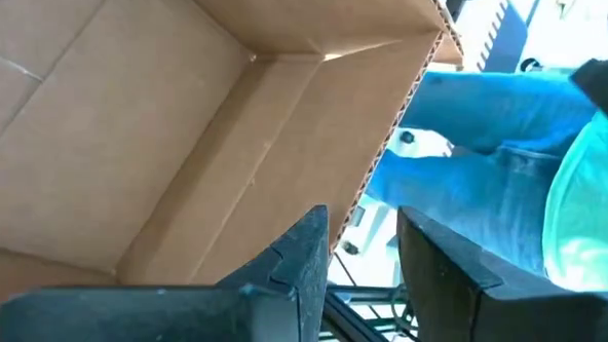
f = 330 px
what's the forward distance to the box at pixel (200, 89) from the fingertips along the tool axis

about 16.7 cm

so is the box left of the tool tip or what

yes

